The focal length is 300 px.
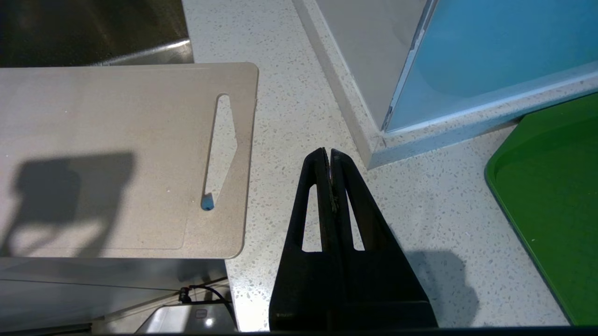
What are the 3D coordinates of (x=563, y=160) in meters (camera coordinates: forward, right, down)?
(0.331, 0.292, -0.010)

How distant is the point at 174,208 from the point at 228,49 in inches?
9.72

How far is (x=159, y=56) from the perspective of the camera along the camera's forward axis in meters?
0.689

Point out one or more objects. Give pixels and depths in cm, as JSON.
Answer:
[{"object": "board", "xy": [117, 154], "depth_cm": 32.9}, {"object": "green tray", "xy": [551, 196], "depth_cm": 31.4}]

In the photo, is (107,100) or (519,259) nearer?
(519,259)

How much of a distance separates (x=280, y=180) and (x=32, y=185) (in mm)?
267

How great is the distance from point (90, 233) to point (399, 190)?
12.43 inches

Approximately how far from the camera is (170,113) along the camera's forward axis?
351 millimetres

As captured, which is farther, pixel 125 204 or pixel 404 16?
pixel 125 204

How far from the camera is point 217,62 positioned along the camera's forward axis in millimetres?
414

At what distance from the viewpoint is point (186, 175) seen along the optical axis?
0.312 metres

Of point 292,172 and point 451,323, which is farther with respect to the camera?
point 292,172

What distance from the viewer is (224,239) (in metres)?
0.277

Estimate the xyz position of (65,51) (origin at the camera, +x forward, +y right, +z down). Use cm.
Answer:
(64.3, -50.7, -25.5)

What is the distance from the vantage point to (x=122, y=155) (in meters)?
0.328

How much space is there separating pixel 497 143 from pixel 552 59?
4.30 inches

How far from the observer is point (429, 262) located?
28.7 cm

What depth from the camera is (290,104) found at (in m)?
0.377
